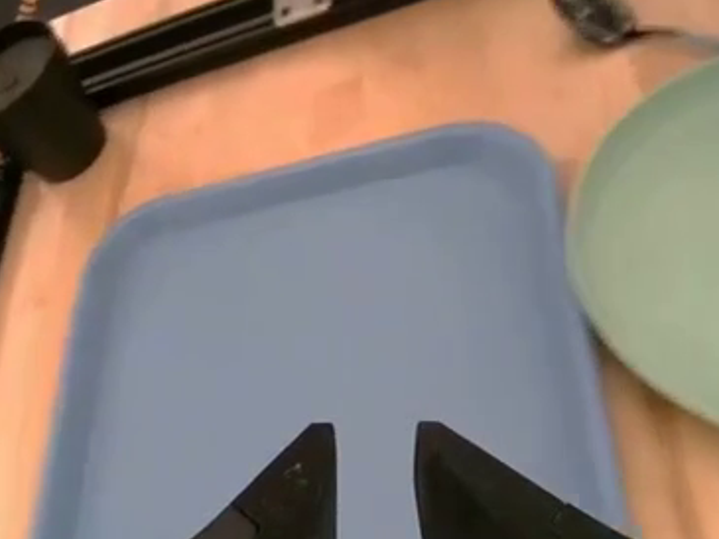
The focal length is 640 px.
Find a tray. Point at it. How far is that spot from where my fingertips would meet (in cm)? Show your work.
Where the fingertips would meet: pixel (375, 462), depth ≈ 11.0 cm
Tray: pixel (335, 292), depth ≈ 43.0 cm
Forward = object depth − fingertip depth = 43.0 − 11.0 = 32.0 cm
Right of the fingertips ≈ 0.3 cm
Down from the fingertips ≈ -5.8 cm
Distance = √(forward² + right² + down²) = √(32.0² + 0.3² + (-5.8)²) = 32.5 cm
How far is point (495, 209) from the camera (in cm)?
41.4
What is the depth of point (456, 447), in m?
0.095
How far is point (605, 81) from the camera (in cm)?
42.9
